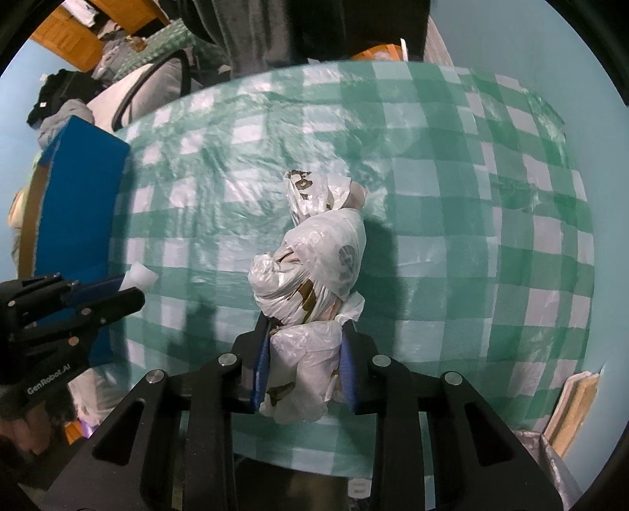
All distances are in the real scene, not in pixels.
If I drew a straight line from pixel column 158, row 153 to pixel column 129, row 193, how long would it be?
They're about 64 mm apart.
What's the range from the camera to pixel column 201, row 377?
Approximately 66 mm.
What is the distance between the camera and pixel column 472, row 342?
The depth is 138 mm.
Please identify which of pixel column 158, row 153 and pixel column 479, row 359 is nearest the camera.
Pixel column 479, row 359 is the nearer one.
